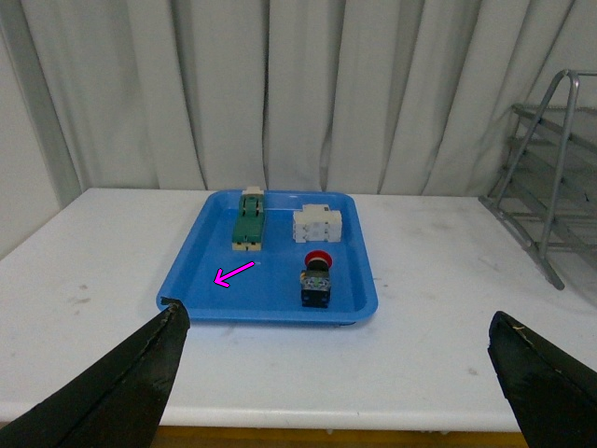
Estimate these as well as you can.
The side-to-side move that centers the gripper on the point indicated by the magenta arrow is 12.2 cm left.
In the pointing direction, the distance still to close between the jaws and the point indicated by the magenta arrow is 33.2 cm.
